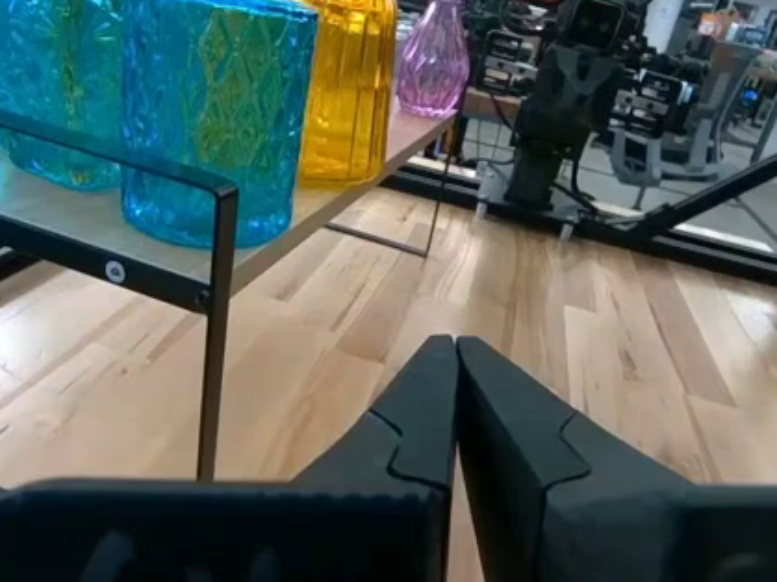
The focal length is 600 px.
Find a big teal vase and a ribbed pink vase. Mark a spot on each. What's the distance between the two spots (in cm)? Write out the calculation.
Big teal vase: pixel (219, 37), depth ≈ 17.9 cm
Ribbed pink vase: pixel (433, 69), depth ≈ 47.4 cm
Gap in the image plane ≈ 11.4 cm
Depth gap = 47.4 - 17.9 = 29.5 cm
Distance = √(gap in the image plane² + depth gap²) = √(11.4² + 29.5²) = 31.6 cm
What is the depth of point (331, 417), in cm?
36.0
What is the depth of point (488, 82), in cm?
56.7
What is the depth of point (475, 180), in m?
0.82
